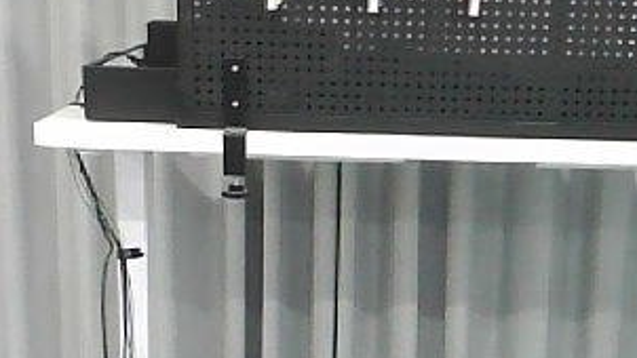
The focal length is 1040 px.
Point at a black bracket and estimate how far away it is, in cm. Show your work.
Location: (235, 68)
Edges: (235, 60), (235, 199)
Size in pixels = 199 - 60 = 139 px
Real size ≈ 17.7 cm
Distance = focal length · real size / size in pixels = 1040 · 17.7 / 139 = 132.4 cm
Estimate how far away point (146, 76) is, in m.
1.353
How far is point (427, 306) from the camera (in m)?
2.150
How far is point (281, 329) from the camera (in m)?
2.137
